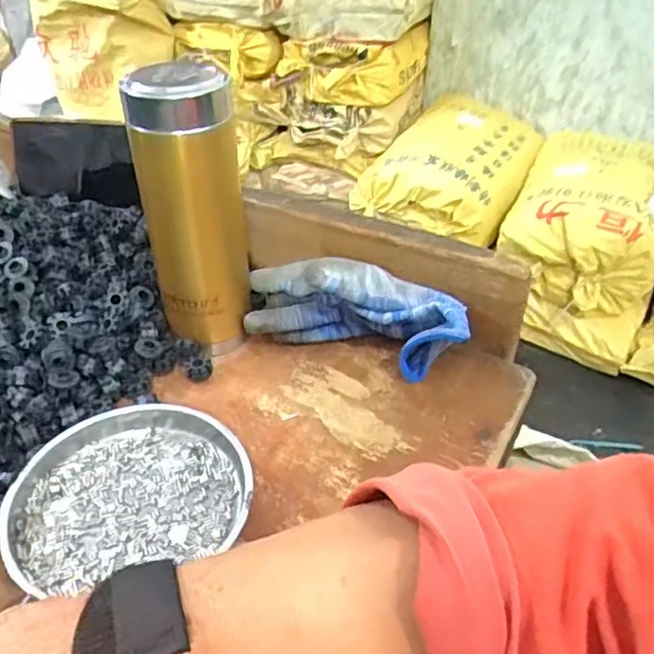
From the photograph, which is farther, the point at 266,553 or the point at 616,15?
the point at 616,15

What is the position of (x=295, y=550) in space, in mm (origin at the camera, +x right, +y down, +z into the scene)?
(-11, 75, 207)

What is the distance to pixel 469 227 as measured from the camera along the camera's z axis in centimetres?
153.7

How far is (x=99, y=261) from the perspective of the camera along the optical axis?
0.485 m

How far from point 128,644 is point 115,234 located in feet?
1.217

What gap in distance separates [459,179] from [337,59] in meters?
0.536

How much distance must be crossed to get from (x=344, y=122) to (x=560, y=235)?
78.4cm

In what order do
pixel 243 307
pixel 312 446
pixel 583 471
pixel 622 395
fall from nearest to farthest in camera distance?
pixel 583 471 < pixel 312 446 < pixel 243 307 < pixel 622 395

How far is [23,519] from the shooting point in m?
0.340

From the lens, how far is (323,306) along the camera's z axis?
0.448 meters

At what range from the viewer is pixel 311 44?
5.837ft

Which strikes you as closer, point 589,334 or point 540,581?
point 540,581

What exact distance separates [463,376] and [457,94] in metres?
1.599

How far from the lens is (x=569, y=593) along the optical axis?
0.186 metres

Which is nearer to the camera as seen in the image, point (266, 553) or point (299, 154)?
point (266, 553)

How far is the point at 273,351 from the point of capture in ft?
1.493

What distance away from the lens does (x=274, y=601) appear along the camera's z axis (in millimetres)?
194

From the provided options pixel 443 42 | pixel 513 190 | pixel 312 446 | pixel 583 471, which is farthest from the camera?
pixel 443 42

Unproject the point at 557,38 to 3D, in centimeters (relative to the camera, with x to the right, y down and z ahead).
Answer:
(61.0, -76.3, 162.5)

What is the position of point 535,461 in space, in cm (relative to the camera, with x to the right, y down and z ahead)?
(23.4, 15.0, 68.8)

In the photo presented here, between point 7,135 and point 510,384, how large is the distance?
509mm

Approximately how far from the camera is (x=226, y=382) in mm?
430

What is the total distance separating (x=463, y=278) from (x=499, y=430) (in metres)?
0.104
